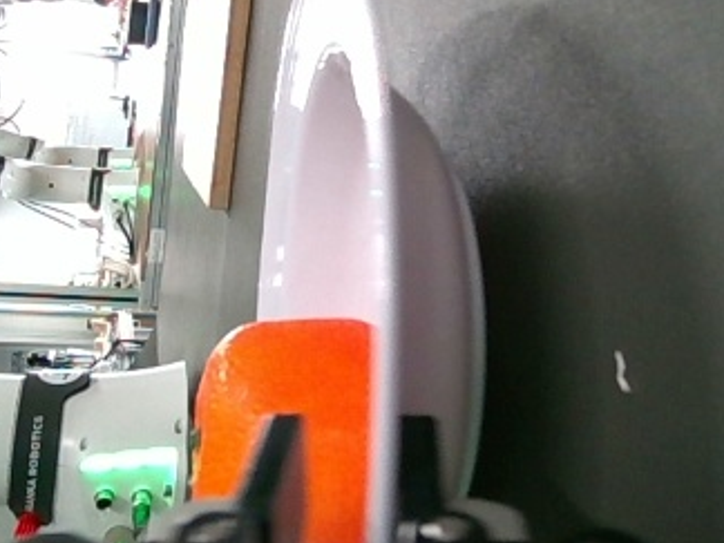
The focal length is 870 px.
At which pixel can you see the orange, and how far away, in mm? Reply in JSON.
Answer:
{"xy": [280, 383], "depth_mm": 201}

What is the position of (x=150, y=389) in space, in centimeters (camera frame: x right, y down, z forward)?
(-18.6, 10.3, 78.6)

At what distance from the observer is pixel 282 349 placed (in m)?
0.21

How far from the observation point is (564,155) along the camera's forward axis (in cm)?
18.0

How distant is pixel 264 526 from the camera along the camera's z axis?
0.13 metres

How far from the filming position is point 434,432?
15.4 cm

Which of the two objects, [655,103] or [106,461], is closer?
[655,103]

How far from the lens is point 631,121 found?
157mm

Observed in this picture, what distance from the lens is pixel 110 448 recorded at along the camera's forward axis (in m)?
0.75

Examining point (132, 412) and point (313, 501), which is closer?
point (313, 501)

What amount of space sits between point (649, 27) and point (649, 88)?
0.01 m

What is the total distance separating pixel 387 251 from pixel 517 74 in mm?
74

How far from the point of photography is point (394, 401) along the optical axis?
14.3 cm

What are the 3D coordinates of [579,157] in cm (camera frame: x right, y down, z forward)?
(4.5, -2.3, 17.5)

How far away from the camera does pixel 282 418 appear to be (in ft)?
0.54

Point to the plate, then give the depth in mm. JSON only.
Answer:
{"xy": [412, 215], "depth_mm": 167}

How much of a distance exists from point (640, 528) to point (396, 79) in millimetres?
185

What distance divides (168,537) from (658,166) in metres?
0.10

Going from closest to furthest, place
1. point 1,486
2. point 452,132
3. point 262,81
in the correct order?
point 452,132, point 262,81, point 1,486
